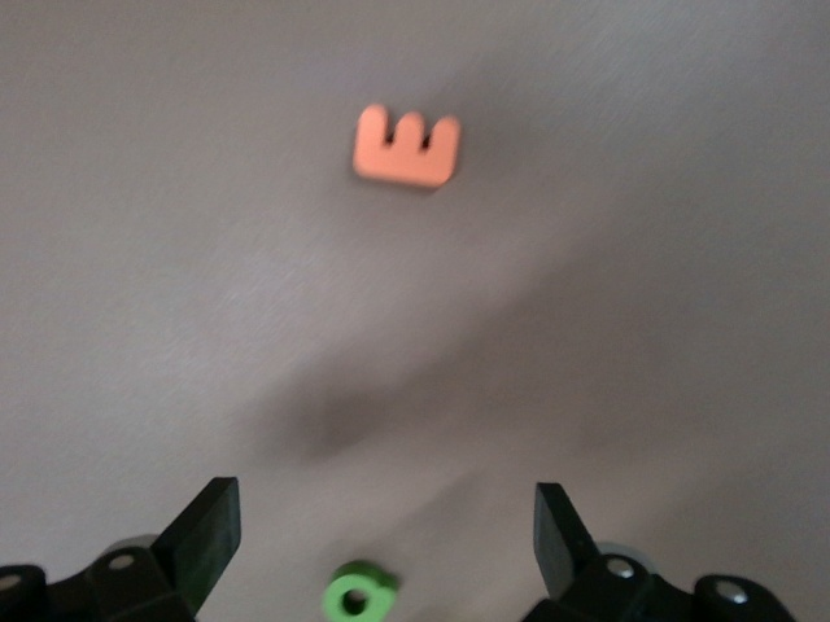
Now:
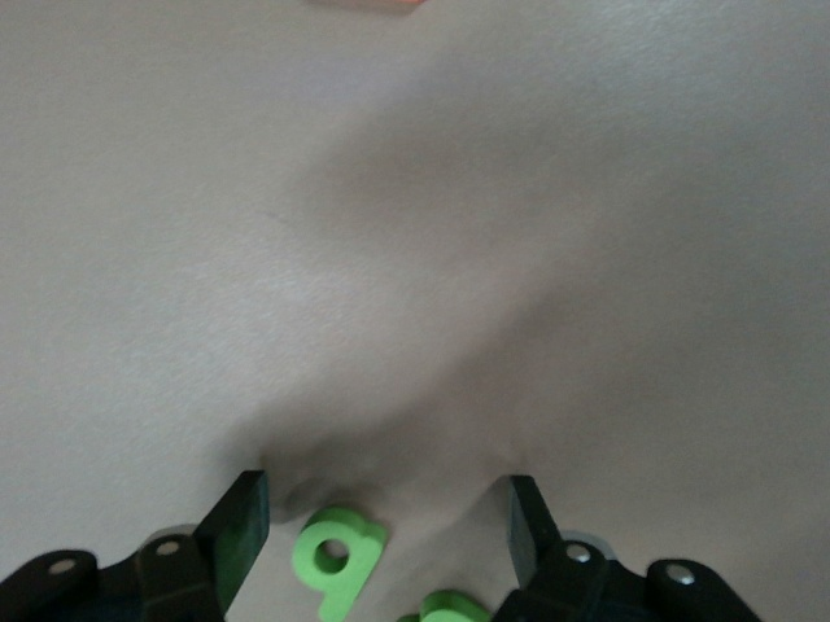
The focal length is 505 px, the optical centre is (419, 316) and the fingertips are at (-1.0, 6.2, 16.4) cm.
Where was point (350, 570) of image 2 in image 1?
[369, 613]
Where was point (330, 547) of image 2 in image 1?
[352, 594]
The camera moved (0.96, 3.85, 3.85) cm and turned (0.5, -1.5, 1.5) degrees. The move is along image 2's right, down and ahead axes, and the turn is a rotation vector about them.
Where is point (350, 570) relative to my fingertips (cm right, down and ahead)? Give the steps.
Same point in image 1: (369, 613)
Lens distortion: small
With the camera's turn undone = (369, 613) rotated by (-0.5, 1.5, -1.5) degrees = (390, 619)
Disparity in y = 619 - 570 = 49 px
Pixels from centre = 619 - 316 = 303 px
Depth = (focal length × move down - pixels from centre × move ahead) / disparity = (505 × 3.85 - 303 × 3.85) / 49 = (1944.25 - 1166.55) / 49 = 777.7 / 49 = 15.9 cm
Right of the camera = (x - centre x) × depth / focal length = (350 - 419) × 15.9 / 505 = -2.2 cm
Down from the camera = (y - centre y) × depth / focal length = (570 - 316) × 15.9 / 505 = 8.0 cm
Offset = (right, down, depth) - fingertips = (-2.2, 8.0, 15.9) - (-1.0, 6.2, 16.4) = (-1.2, 1.8, -0.5) cm
Between the fingers? maybe
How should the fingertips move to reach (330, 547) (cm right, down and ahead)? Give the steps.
Same point in image 1: (352, 594)
Lens distortion: small
With the camera's turn undone = (352, 594) rotated by (-0.5, 1.5, -1.5) degrees = (372, 600)
Disparity in y = 600 - 547 = 53 px
Pixels from centre = 600 - 316 = 284 px
Depth = (focal length × move down - pixels from centre × move ahead) / disparity = (505 × 3.85 - 284 × 3.85) / 53 = (1944.25 - 1093.4) / 53 = 850.85 / 53 = 16.1 cm
Right of the camera = (x - centre x) × depth / focal length = (330 - 419) × 16.1 / 505 = -2.8 cm
Down from the camera = (y - centre y) × depth / focal length = (547 - 316) × 16.1 / 505 = 7.4 cm
Offset = (right, down, depth) - fingertips = (-2.8, 7.4, 16.1) - (-1.0, 6.2, 16.4) = (-1.8, 1.2, -0.3) cm
Between the fingers? maybe
